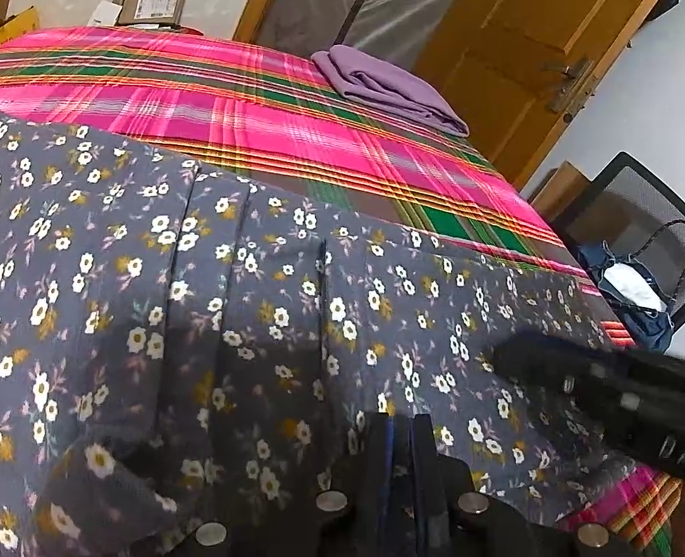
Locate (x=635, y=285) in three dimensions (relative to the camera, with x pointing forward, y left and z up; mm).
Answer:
(657, -620, 3)

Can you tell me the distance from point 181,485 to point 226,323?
0.071 meters

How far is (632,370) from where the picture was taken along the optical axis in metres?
0.149

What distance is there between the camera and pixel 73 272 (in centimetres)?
11.0

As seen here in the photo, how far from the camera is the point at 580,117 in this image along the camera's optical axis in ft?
3.336

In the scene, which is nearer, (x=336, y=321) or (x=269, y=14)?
(x=336, y=321)

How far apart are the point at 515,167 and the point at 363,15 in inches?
42.56

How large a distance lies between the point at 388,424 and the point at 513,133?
1.074 metres

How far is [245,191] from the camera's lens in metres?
0.165

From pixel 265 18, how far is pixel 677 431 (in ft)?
5.759

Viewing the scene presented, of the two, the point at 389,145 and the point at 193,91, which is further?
the point at 389,145

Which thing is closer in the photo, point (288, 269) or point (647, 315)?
point (288, 269)

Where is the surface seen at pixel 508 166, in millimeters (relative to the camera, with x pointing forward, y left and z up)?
(964, -443, 318)

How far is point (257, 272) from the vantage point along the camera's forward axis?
0.555ft

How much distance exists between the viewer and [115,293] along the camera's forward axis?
10.9 centimetres

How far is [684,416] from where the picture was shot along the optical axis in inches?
3.30

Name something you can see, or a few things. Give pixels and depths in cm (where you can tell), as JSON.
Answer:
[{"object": "pink plaid bed", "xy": [216, 101], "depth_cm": 31.5}, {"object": "mesh chair", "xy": [646, 209]}, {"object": "folded purple cloth", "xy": [393, 85], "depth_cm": 50.9}, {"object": "wooden door", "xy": [564, 6]}, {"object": "dark grey floral garment", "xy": [153, 291], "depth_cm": 11.3}, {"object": "blue bag", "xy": [634, 291], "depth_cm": 64.8}]

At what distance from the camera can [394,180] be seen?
1.053 feet
